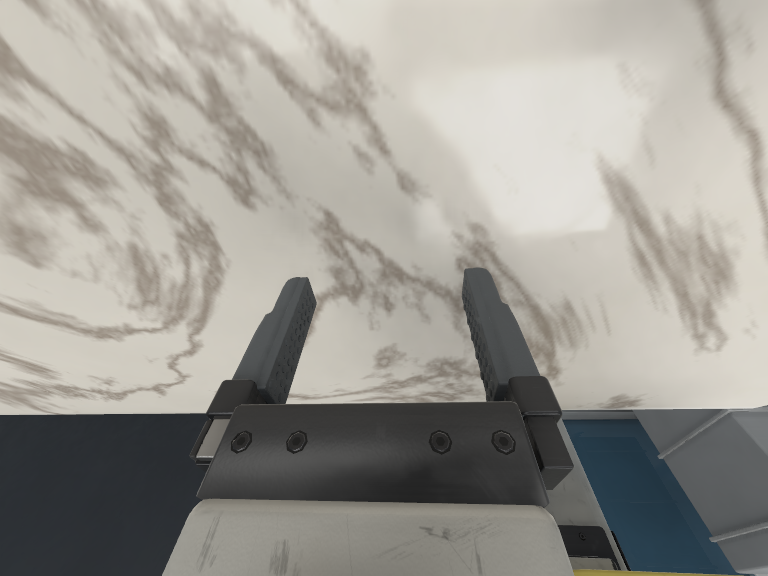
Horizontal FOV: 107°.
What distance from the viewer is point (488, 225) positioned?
0.148 m

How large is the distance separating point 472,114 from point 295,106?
73 millimetres

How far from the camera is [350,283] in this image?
17.7cm

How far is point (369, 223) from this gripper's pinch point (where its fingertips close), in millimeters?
39

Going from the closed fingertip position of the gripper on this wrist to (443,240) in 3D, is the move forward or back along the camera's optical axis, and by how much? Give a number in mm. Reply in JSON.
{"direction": "forward", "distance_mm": 24}

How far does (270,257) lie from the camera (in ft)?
0.546

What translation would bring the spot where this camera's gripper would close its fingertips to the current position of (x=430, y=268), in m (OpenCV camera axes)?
(0.027, -0.011, 0.037)

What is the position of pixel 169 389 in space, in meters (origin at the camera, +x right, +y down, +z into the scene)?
(-0.207, 0.098, 0.274)

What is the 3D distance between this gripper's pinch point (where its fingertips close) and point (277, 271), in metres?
0.079

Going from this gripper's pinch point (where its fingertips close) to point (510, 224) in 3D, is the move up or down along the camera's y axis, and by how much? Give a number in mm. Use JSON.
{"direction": "up", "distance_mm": 32}

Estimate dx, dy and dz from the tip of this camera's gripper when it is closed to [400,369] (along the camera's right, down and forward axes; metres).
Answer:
(0.013, 0.069, 0.106)

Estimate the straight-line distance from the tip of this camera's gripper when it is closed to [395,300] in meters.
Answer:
0.056

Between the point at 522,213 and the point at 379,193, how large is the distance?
73 millimetres

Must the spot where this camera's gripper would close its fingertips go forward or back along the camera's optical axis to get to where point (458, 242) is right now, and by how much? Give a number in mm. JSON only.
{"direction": "forward", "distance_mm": 25}

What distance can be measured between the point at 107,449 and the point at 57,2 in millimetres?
1134

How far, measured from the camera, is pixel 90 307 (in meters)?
0.201

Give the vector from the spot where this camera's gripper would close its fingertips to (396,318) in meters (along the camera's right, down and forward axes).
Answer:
(0.008, 0.022, 0.066)

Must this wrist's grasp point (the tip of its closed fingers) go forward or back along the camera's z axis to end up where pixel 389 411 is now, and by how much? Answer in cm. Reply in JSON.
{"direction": "back", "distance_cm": 6.4}

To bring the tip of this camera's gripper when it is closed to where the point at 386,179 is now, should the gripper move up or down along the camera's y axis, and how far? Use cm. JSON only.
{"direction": "up", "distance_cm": 5.1}

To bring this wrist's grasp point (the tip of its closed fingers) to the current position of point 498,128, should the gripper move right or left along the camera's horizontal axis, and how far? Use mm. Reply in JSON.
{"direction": "right", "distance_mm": 47}
